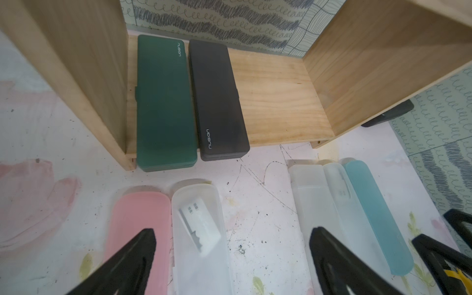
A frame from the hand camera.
What's the 3D distance the labelled frosted case located at [202, 277] to the pink case located at [141, 210] in mm?
Answer:
124 mm.
Is the breadth of the black case located at [223, 141] smaller than 30 mm? Return a boolean.
Answer:
False
Give the depth of the green case located at [166, 140] relative to the camera. Measure in mm.
Answer:
204 mm.
